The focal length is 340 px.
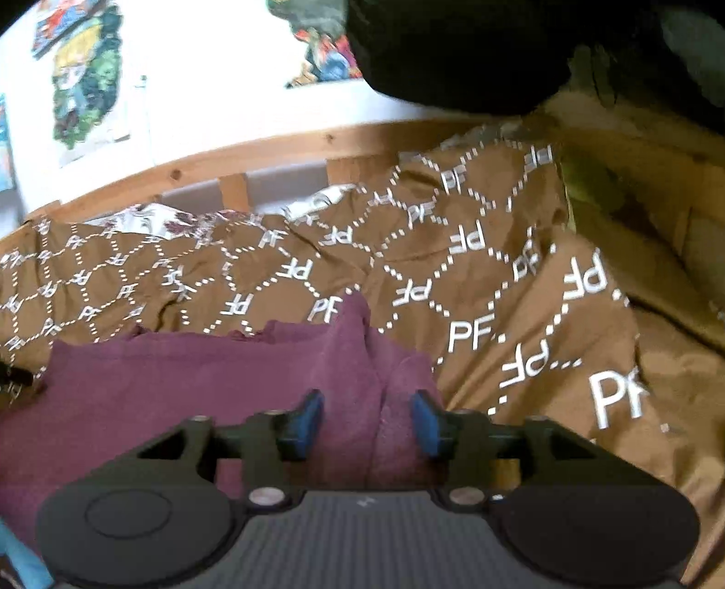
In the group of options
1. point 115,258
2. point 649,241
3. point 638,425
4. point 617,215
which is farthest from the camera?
point 115,258

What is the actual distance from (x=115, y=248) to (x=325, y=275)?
392mm

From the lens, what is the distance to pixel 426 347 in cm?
23.9

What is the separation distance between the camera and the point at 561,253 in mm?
201

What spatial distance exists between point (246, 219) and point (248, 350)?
252 millimetres

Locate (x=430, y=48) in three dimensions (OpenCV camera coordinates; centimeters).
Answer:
(6.0, -22.6, 24.7)

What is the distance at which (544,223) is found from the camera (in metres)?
0.243

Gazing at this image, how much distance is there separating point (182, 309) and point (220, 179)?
0.288 m

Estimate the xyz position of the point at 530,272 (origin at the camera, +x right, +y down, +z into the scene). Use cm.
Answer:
(12.5, -1.8, 23.3)

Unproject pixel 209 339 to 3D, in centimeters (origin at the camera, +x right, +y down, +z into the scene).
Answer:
(-13.7, 3.9, 28.3)

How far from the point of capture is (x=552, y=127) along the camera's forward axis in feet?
1.480

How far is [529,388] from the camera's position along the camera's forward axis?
0.531 feet

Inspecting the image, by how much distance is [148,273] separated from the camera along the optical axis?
42.6 centimetres

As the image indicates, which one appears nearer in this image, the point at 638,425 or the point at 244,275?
the point at 638,425

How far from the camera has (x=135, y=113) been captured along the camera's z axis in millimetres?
515

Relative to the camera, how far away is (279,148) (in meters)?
0.516

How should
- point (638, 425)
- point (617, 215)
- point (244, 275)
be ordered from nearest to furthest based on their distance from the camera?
point (638, 425), point (617, 215), point (244, 275)

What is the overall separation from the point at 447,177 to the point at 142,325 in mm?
392

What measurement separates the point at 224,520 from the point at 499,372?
0.576ft

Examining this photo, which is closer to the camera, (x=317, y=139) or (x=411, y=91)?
(x=411, y=91)

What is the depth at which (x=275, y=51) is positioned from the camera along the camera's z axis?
1.607ft

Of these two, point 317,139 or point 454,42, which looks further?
point 317,139

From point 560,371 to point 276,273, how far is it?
29.2cm
